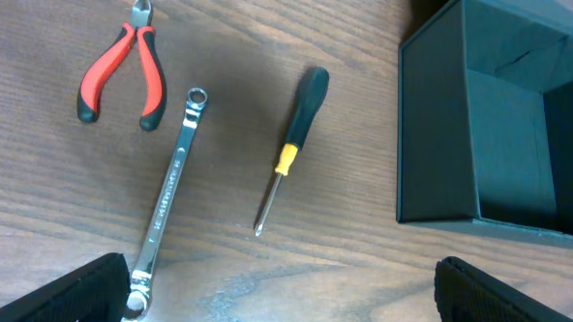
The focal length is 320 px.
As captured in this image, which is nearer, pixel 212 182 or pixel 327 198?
pixel 212 182

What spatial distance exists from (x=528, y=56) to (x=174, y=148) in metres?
0.348

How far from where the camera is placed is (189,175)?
0.763ft

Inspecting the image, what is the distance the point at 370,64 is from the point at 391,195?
0.422ft

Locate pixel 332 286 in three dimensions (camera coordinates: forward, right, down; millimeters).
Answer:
(245, 36, 98)

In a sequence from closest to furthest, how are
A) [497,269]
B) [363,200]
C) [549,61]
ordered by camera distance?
[363,200]
[497,269]
[549,61]

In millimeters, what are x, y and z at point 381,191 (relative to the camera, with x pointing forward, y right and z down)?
(278, 84, 27)

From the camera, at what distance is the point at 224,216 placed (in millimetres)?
233

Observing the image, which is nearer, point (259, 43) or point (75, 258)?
point (75, 258)

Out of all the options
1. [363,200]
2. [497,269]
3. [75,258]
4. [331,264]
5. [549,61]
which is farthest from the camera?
[549,61]

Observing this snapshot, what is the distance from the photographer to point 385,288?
10.14 inches

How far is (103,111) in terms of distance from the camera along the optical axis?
22.5cm

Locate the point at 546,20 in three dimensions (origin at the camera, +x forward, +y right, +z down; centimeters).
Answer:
(27.7, 22.9, -12.4)

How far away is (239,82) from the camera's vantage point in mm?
262

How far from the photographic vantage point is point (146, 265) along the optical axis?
206mm

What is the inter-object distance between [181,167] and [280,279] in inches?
4.35

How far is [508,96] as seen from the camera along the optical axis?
352mm

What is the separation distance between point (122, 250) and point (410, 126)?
25.2 cm

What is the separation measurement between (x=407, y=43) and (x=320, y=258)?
8.73 inches

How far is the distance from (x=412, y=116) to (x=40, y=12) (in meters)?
0.308

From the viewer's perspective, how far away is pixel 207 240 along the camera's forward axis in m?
0.226

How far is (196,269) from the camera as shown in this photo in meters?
0.219

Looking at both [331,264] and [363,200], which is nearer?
[331,264]
